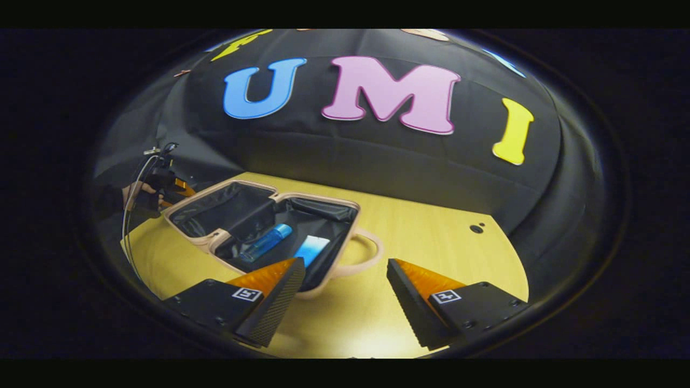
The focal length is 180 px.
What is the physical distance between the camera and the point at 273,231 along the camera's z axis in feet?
1.167

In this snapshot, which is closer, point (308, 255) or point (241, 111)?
point (308, 255)

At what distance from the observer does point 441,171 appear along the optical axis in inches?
18.33

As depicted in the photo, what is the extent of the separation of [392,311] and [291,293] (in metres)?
0.233

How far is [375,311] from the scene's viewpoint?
0.234 m

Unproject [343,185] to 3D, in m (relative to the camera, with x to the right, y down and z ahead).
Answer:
(-0.009, -0.053, 0.599)

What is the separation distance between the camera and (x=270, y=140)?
515 millimetres

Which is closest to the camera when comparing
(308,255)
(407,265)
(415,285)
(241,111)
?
(415,285)

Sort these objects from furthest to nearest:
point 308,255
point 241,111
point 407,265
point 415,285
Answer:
point 241,111, point 308,255, point 407,265, point 415,285

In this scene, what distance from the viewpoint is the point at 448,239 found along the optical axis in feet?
1.379

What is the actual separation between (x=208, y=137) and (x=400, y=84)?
2.402 feet

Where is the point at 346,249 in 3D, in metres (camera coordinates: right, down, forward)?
(0.002, 0.132, 0.378)

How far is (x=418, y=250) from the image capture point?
0.382 meters

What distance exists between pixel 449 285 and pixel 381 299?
22.6cm

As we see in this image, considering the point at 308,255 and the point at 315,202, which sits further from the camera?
the point at 315,202

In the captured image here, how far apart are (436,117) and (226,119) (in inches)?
27.81

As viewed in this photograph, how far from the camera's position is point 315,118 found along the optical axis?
1.454ft

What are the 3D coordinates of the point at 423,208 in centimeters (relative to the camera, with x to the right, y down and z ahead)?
(27.4, 4.2, 56.4)

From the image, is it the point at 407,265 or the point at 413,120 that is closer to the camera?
the point at 407,265

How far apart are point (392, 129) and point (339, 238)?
350 mm

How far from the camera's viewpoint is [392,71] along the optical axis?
32.1 cm

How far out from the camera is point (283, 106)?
1.403 ft

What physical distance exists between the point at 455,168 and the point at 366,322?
0.512m
